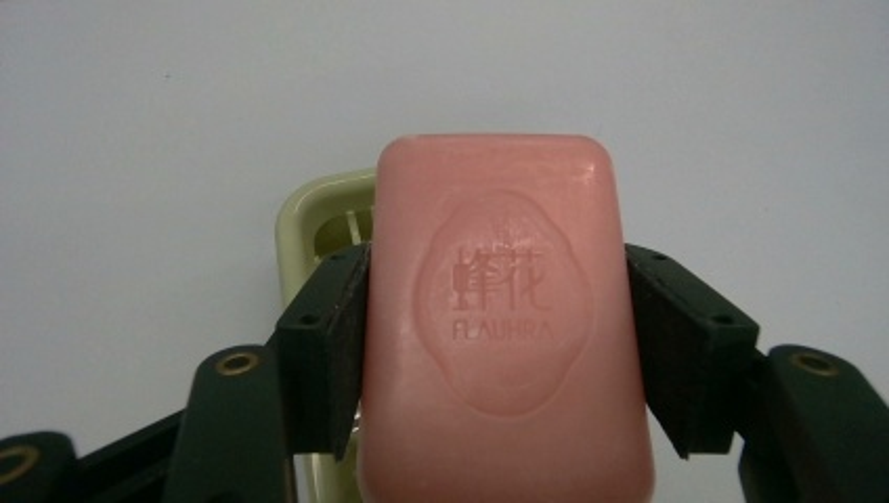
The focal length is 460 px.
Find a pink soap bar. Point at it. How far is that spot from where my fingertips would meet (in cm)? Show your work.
Where the fingertips would meet: pixel (483, 281), depth ≈ 11.4 cm
Pink soap bar: pixel (504, 401), depth ≈ 7.0 cm
Forward = object depth − fingertip depth = 7.0 − 11.4 = -4.4 cm
Right of the fingertips ≈ 0.0 cm
Down from the fingertips ≈ 1.6 cm
Distance = √(forward² + right² + down²) = √((-4.4)² + 0.0² + 1.6²) = 4.7 cm
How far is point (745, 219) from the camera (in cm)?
19.6
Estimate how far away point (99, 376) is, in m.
0.15
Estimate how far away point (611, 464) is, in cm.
7.0
